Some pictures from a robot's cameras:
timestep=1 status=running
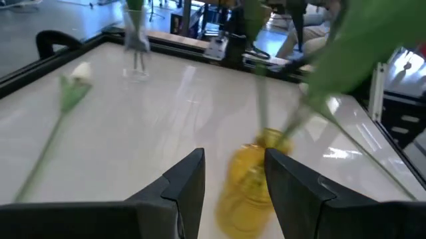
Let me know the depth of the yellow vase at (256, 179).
19.8 cm
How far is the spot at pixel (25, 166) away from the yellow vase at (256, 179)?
28.6 cm
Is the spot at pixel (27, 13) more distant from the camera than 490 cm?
no
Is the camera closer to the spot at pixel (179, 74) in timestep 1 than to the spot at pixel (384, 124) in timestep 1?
yes
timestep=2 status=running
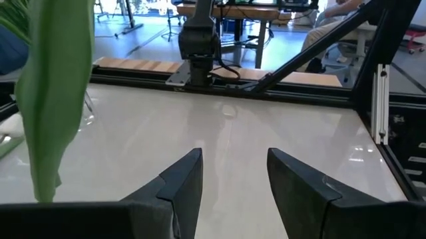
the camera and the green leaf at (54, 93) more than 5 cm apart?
yes
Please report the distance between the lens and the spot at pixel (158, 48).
336.7 cm
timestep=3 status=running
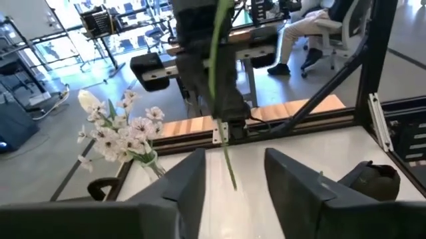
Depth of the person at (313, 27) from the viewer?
227.3 cm
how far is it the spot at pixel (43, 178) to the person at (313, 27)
318.4 cm
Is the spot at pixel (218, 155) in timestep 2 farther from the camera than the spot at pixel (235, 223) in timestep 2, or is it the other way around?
the spot at pixel (218, 155) in timestep 2
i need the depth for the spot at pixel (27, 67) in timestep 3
359.4 cm
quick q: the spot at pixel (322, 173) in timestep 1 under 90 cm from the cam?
yes
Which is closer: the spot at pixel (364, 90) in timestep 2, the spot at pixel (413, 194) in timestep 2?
the spot at pixel (413, 194) in timestep 2
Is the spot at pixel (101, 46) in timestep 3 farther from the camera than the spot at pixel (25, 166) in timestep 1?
yes
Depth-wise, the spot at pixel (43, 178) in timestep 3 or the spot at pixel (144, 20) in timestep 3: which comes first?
the spot at pixel (43, 178) in timestep 3
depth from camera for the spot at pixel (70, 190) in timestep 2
30.7 cm
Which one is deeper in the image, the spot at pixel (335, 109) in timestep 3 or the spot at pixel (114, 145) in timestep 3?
the spot at pixel (335, 109) in timestep 3
